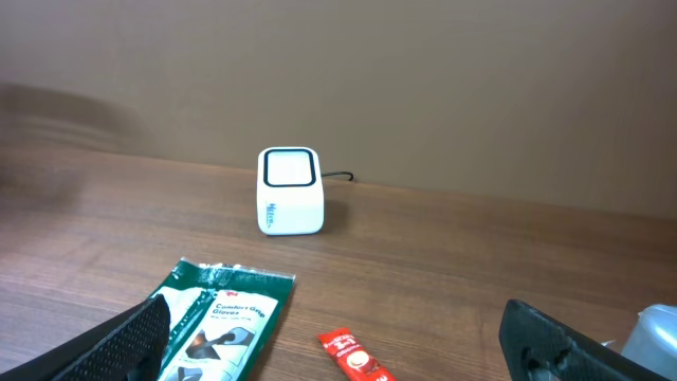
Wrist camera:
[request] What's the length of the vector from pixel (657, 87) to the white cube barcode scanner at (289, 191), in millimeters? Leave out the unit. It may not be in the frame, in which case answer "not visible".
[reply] 536
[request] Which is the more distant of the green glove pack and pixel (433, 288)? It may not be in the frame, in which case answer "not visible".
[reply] pixel (433, 288)
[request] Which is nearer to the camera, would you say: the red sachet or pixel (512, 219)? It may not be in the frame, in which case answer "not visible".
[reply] red sachet
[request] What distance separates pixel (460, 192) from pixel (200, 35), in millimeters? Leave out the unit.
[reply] 534
